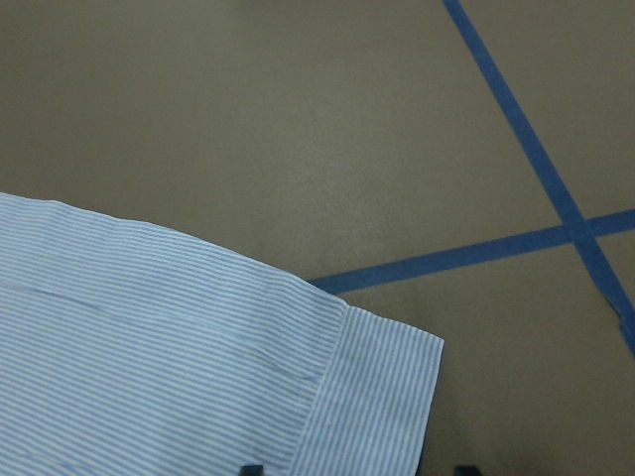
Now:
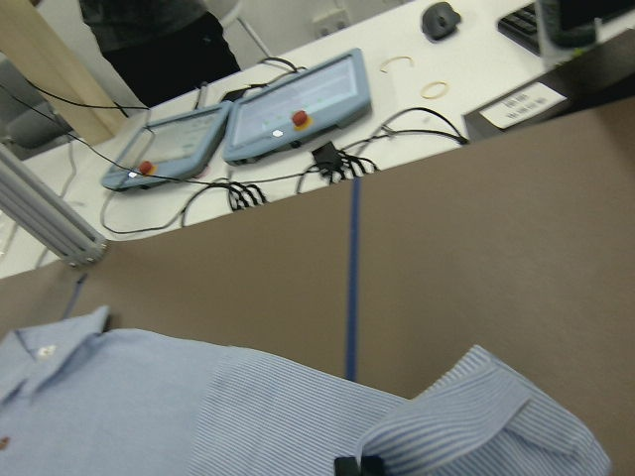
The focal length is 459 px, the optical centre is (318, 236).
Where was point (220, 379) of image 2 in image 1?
out of view
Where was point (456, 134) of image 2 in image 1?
out of view
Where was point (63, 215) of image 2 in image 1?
out of view
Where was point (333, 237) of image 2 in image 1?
out of view
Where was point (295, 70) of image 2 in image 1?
out of view
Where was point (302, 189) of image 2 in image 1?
out of view
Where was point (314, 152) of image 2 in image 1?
out of view
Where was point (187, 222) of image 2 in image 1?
out of view
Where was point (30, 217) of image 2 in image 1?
out of view
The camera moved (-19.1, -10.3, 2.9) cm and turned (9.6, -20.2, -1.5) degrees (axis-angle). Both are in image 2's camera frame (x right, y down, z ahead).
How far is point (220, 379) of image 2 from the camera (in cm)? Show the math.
Match in image 1: out of view, so can't triangulate
Estimated depth ≈ 41.7 cm
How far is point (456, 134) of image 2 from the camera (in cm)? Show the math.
Match in image 1: out of view, so can't triangulate
Estimated depth ≈ 67.3 cm
